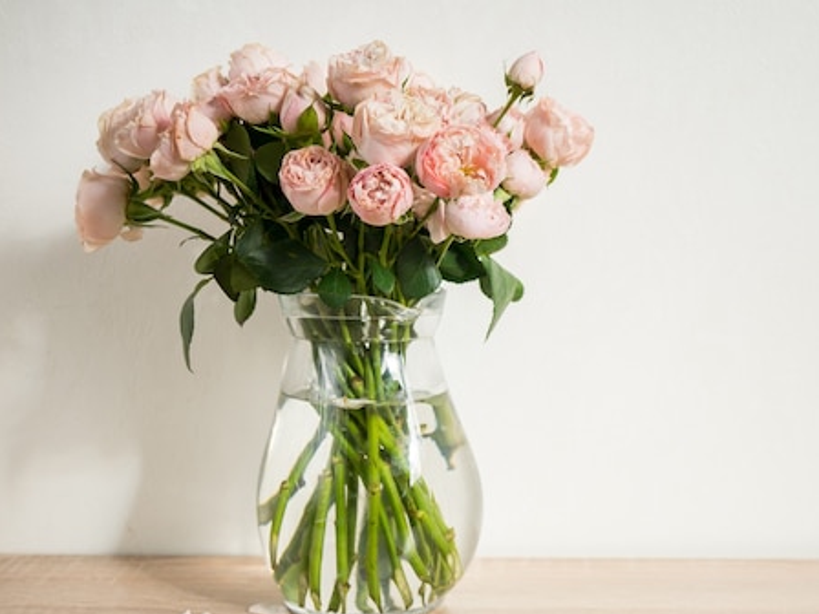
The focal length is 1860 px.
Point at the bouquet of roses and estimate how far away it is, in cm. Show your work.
Position in the image: (333, 218)
Edges: (262, 48), (448, 580)
Apparent span = sqrt((448 - 262)^2 + (580 - 48)^2) = 564 px
Actual span ≈ 34.5 cm
Depth = focal length * actual span / apparent span = 1860 * 34.5 / 564 = 113.8 cm
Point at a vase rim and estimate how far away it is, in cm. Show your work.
Position in the image: (361, 307)
Edges: (282, 307), (443, 306)
Apparent span = sqrt((443 - 282)^2 + (307 - 306)^2) = 161 px
Actual span ≈ 10.2 cm
Depth = focal length * actual span / apparent span = 1860 * 10.2 / 161 = 117.8 cm
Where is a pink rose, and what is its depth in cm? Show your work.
Position in the image: (397, 125)
Edges: (357, 147), (445, 97)
Apparent span = sqrt((445 - 357)^2 + (147 - 97)^2) = 101 px
Actual span ≈ 5.9 cm
Depth = focal length * actual span / apparent span = 1860 * 5.9 / 101 = 108.7 cm
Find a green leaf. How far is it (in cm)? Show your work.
Position in the image: (189, 322)
Edges: (187, 370), (200, 280)
Apparent span = sqrt((200 - 187)^2 + (370 - 280)^2) = 91 px
Actual span ≈ 5.8 cm
Depth = focal length * actual span / apparent span = 1860 * 5.8 / 91 = 118.5 cm
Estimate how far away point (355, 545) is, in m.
1.187
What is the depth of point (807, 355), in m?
1.378
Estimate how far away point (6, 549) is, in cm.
135.9
